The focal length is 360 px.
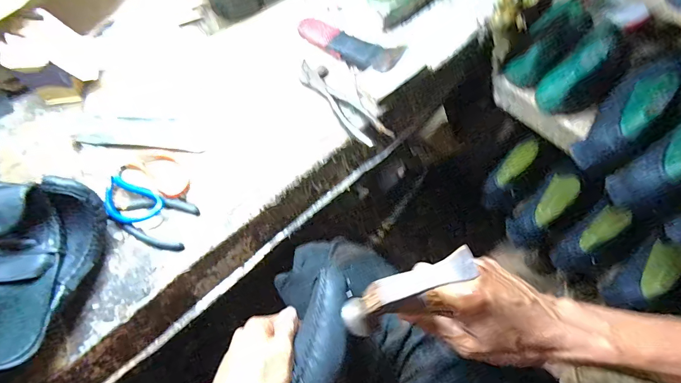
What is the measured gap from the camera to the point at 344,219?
3.335ft

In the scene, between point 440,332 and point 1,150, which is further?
point 1,150

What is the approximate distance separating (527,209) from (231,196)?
630mm

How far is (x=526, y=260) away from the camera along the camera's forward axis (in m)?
0.963

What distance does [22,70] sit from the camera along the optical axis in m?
0.490

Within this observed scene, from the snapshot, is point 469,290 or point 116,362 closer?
point 469,290

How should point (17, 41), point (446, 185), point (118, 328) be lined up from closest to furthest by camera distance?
point (118, 328)
point (17, 41)
point (446, 185)

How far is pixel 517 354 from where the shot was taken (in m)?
0.314

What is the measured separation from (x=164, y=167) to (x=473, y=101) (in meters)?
0.791

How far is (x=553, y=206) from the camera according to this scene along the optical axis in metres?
0.719

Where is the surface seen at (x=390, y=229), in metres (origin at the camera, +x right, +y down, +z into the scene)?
(0.143, 0.109, 1.036)

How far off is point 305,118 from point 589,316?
0.403 metres

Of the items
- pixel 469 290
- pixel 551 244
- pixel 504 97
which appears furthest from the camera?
pixel 551 244

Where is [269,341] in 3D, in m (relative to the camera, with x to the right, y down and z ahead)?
(-0.072, 0.151, 0.355)

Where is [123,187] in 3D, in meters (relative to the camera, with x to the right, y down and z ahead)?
(-0.291, -0.005, 0.473)

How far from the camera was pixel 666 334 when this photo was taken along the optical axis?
292 millimetres

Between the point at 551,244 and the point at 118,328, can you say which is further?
the point at 551,244

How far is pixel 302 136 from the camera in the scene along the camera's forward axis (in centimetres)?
51.4

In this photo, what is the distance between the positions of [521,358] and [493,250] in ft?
2.403

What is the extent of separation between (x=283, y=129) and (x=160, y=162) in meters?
0.176

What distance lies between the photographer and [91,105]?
0.543 meters

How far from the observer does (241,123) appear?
534mm

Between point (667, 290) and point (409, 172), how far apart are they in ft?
2.009
